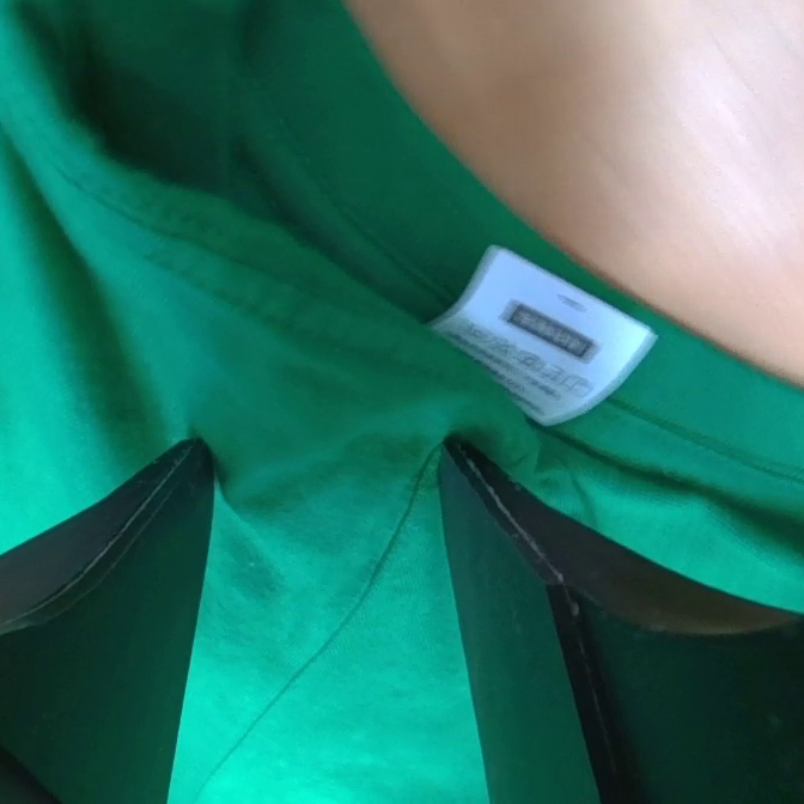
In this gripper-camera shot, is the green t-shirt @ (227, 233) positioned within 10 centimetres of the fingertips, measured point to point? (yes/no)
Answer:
yes
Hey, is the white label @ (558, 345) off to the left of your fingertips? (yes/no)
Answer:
no
